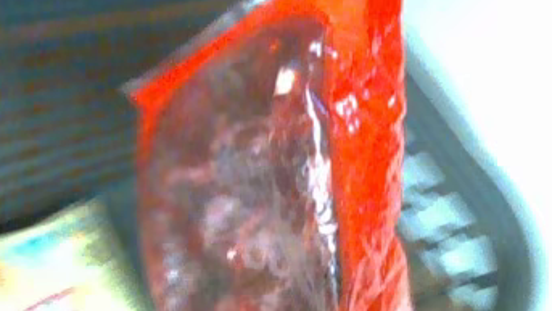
Query: Based on this photo, what's the distance between point (473,292) and point (551,12) (centimetres)? Leave out the unit.
Result: 30
Query: If you measured from the camera, would point (74,226) or point (177,31) be closer?
Result: point (177,31)
Query: Say which is nearer to the lens: point (473,292) or point (498,60).
Result: point (473,292)
Query: I'd like the distance from the camera to point (551,12). (in centimetres) Leave out the unit.
Result: 46
Query: Point (73,126) or point (111,197), which one's closer?
Result: point (73,126)
